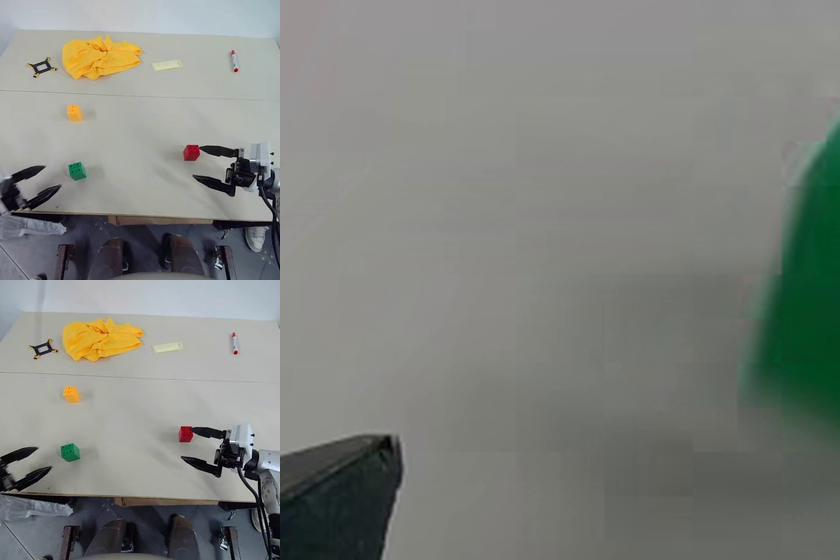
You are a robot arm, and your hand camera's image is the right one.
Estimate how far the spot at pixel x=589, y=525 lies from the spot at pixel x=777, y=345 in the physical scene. Approximately 38 mm
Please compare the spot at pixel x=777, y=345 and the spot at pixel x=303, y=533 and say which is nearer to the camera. The spot at pixel x=303, y=533
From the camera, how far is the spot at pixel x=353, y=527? Approximately 88 mm
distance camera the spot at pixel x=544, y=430 Approximately 140 mm
